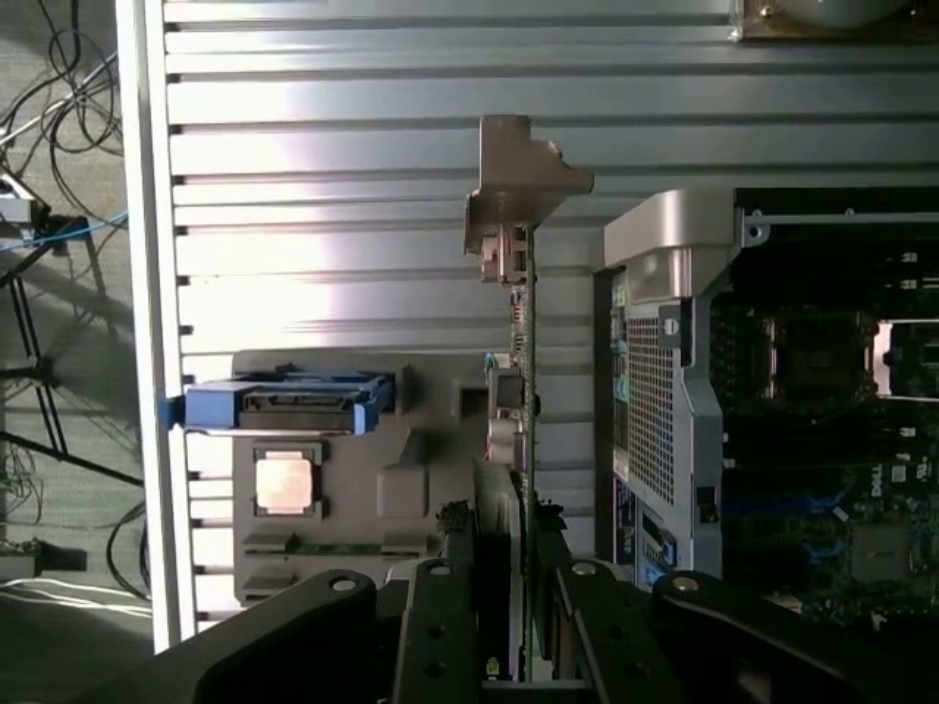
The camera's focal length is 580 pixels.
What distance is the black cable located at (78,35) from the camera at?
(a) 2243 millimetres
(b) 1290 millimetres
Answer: b
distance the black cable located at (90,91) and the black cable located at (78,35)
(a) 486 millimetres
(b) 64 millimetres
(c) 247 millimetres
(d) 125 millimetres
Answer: d
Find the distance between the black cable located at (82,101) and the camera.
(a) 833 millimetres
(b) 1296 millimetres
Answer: b
